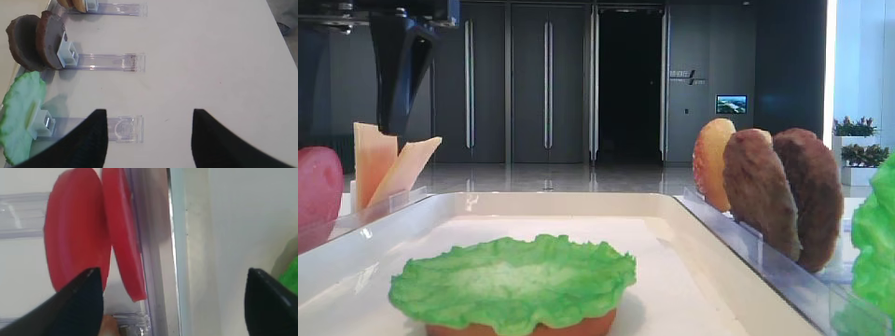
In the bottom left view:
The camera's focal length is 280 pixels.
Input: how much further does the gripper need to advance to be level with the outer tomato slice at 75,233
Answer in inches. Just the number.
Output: 0.9
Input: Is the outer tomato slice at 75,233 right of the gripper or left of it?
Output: left
